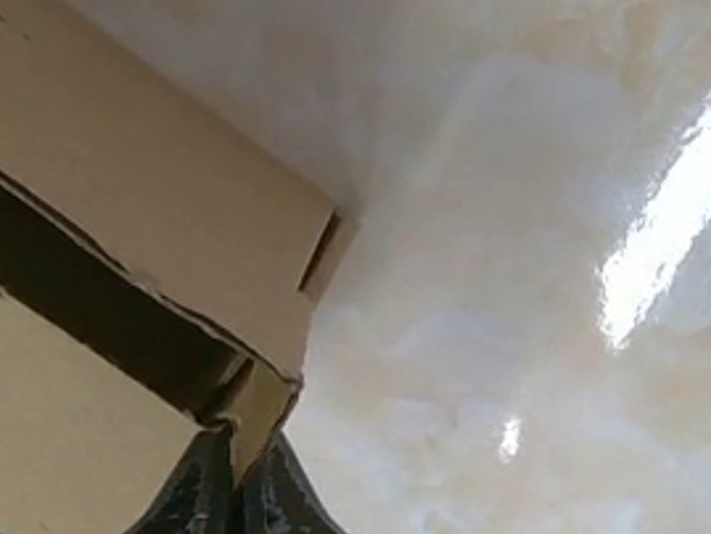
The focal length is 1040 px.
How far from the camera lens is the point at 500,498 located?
0.267 m

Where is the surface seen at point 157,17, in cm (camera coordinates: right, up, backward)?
(-4.6, 5.7, -23.7)

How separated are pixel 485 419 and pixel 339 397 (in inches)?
1.44

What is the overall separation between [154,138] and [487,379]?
0.104 meters

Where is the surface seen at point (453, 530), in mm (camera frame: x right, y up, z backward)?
(25, -69, -273)

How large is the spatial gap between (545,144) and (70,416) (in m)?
0.125

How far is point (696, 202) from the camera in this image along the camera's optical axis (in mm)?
234

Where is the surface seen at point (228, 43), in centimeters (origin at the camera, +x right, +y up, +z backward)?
(-2.9, 5.1, -23.7)

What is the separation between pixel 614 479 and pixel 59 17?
0.172 metres

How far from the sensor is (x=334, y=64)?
235 millimetres

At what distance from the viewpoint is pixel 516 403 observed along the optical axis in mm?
257

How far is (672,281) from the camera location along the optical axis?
0.241 meters

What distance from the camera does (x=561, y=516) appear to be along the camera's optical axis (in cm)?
26.6

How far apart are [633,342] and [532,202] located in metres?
0.041

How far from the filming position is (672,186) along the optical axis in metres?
0.233

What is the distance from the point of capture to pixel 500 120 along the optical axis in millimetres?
234

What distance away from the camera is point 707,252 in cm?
23.7

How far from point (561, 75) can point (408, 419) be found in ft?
0.303
